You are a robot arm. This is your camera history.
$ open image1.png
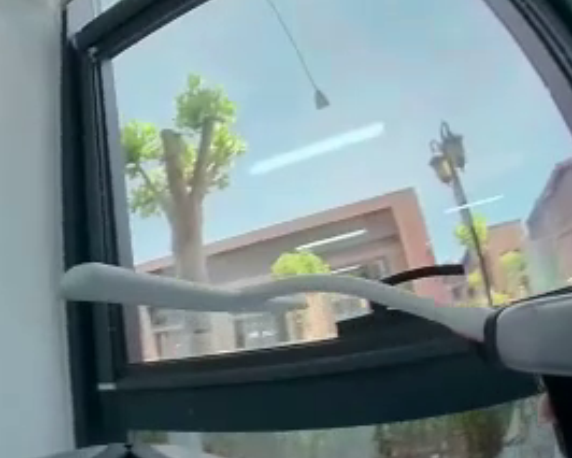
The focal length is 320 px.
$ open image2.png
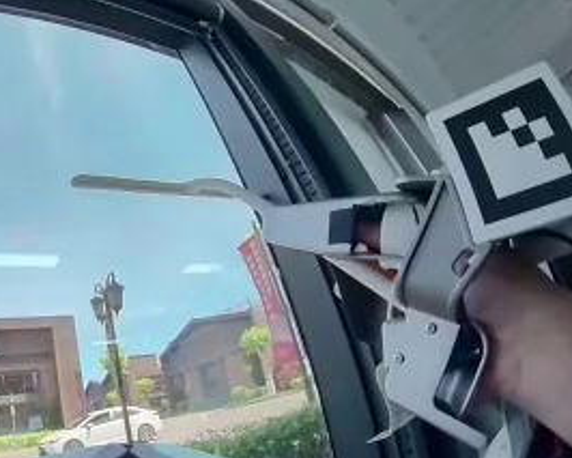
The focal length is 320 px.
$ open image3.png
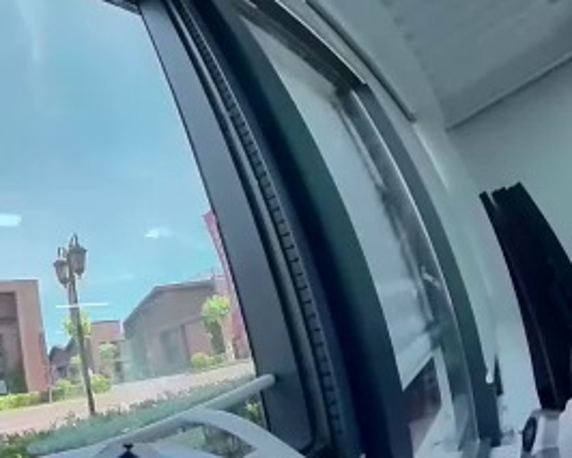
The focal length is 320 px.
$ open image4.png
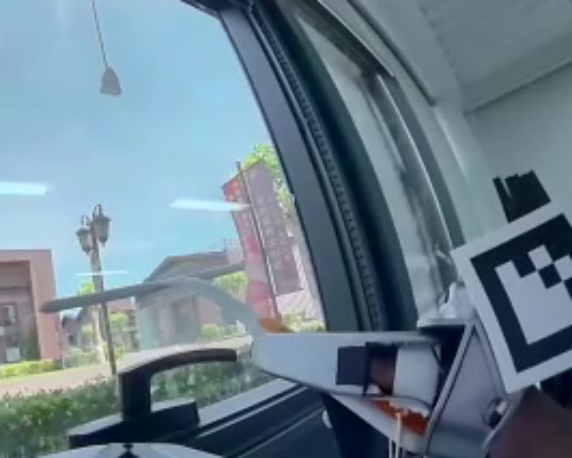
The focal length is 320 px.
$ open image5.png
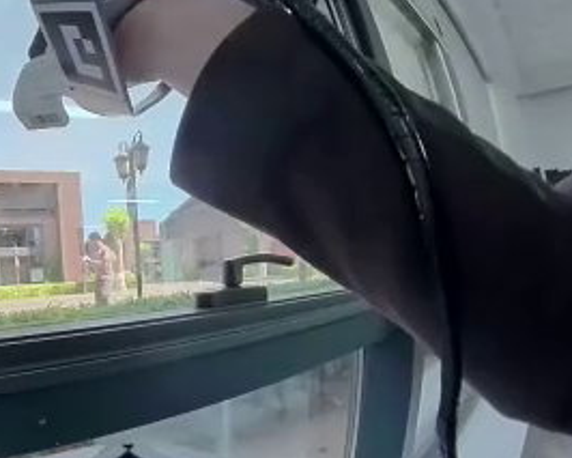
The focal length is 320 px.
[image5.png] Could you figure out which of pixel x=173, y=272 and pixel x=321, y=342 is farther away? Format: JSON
{"estimate": "pixel x=321, y=342"}
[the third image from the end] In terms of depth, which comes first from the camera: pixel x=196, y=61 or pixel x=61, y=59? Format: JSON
{"estimate": "pixel x=61, y=59"}
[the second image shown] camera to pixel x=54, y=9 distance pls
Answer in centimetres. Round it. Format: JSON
{"estimate_cm": 38}
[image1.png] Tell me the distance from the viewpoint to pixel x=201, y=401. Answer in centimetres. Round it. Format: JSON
{"estimate_cm": 40}
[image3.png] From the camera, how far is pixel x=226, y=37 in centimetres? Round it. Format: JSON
{"estimate_cm": 48}
